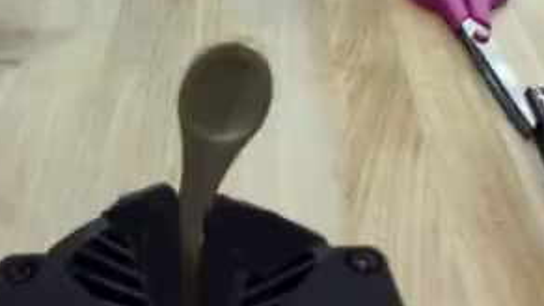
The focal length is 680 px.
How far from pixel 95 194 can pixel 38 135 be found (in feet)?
0.169

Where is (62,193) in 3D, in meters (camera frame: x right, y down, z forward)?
(-0.096, 0.018, 0.305)

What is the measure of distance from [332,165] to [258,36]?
123 millimetres

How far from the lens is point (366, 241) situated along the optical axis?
31.4 cm

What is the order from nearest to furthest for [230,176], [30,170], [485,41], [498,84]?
[30,170] → [230,176] → [498,84] → [485,41]

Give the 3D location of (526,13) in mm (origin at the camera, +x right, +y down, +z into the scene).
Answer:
(178, -99, 511)

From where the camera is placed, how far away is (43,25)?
1.339 feet

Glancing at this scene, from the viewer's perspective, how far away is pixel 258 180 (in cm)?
33.5

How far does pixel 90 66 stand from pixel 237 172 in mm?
116

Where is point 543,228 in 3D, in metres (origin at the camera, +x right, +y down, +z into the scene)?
(0.127, 0.036, 0.341)

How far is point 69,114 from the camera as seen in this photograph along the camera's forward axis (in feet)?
1.143

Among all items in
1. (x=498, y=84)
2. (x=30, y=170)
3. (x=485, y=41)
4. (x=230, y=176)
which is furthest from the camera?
(x=485, y=41)

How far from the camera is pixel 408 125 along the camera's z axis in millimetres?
388

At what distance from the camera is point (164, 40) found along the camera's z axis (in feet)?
1.364

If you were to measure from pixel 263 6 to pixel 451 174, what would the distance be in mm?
181

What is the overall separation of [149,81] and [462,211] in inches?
7.03

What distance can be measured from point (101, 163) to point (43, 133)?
1.45 inches

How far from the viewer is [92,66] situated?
383mm

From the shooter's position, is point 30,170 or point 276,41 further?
point 276,41

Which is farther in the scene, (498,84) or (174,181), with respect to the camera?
(498,84)

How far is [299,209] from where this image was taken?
0.323 meters

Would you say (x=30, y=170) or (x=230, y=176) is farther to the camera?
(x=230, y=176)

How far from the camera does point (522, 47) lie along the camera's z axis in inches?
18.61
